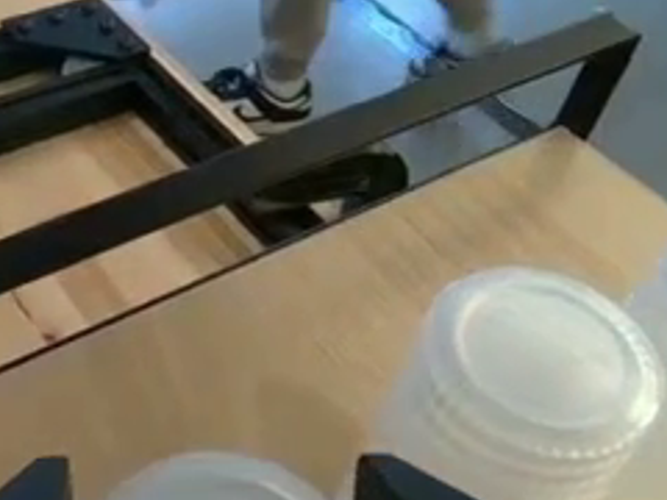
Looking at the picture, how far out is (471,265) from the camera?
0.714 feet

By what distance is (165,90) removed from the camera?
46.5 cm

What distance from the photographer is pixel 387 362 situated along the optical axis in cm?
18.9

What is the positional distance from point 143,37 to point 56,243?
363 millimetres

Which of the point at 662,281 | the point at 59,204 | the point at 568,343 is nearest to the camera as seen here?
the point at 568,343

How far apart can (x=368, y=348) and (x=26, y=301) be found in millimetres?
223

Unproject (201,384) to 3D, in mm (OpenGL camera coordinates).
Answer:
(-26, -26, -175)

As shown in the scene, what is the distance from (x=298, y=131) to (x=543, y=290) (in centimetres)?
7.2

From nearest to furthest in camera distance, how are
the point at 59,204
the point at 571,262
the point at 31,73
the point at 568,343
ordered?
the point at 568,343 < the point at 571,262 < the point at 59,204 < the point at 31,73

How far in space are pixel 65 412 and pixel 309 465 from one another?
4.8 cm

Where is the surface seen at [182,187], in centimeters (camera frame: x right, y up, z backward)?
(-2.9, 1.2, -16.8)

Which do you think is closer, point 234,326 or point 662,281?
point 662,281

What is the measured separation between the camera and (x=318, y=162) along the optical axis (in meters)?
0.184

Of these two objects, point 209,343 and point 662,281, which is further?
point 209,343

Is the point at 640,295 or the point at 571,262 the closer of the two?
the point at 640,295

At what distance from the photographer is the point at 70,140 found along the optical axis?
44.8 cm

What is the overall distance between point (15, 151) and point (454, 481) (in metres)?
0.364

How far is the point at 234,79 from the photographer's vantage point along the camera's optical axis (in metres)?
1.956

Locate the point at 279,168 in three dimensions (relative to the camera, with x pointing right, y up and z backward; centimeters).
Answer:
(-1.1, 1.6, -18.0)

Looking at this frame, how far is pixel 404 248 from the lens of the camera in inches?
8.51

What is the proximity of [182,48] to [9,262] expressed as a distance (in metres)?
1.950

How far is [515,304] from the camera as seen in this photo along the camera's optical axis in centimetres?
12.6

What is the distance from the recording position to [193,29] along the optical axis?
2.084m
